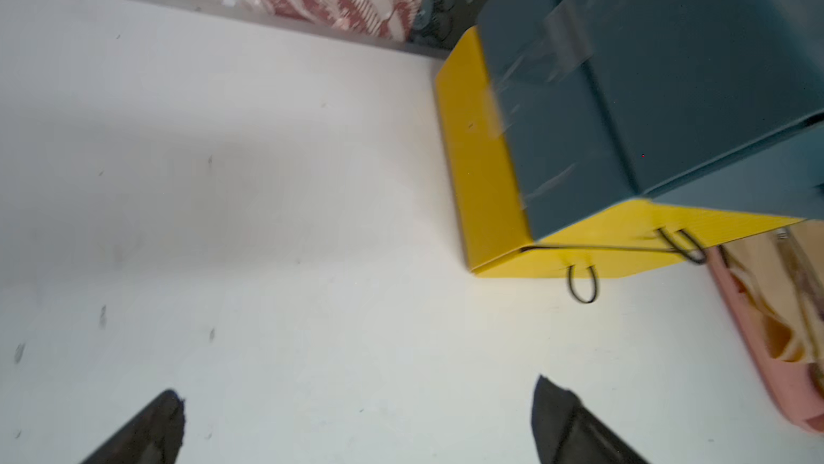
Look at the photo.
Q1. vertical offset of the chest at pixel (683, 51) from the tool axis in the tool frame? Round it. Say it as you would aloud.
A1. up: seven centimetres

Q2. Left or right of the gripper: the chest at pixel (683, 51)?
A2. right

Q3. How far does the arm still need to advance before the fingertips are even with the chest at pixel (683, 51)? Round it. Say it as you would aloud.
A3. twelve centimetres

